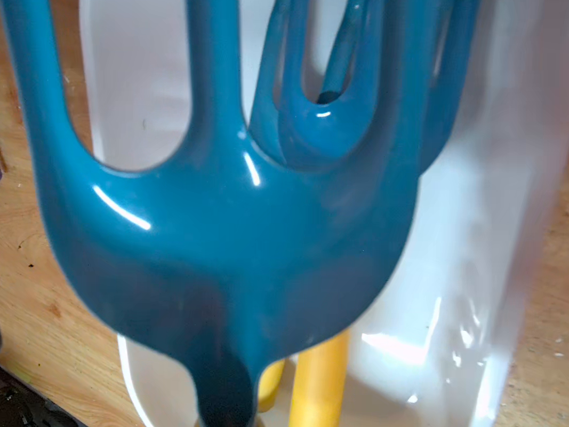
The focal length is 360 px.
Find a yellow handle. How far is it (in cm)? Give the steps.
Position in the image: (318, 387)
Endpoints: (293, 386), (343, 393)
Size in the image = √((343 - 293)² + (393 - 386)²) = 50 px
Real size ≈ 2.4 cm
Distance from the camera = focal length × real size / size in the image = 360 × 2.4 / 50 = 17.3 cm
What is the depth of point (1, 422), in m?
0.391
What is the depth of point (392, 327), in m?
0.185
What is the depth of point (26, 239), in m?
0.330
